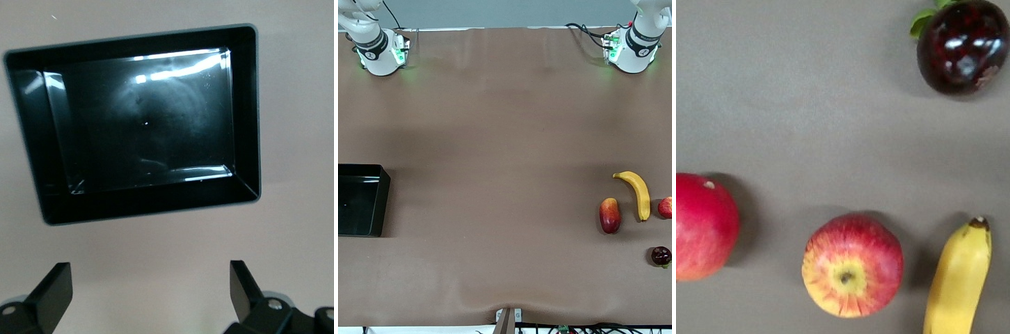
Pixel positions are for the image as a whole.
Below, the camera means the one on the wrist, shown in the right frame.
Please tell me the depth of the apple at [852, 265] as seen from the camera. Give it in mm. Roughly 270 mm.
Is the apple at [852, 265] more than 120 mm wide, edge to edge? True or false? False.
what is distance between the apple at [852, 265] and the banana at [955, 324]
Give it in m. Roughly 0.095 m.
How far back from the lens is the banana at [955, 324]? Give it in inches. Roughly 11.9 in.
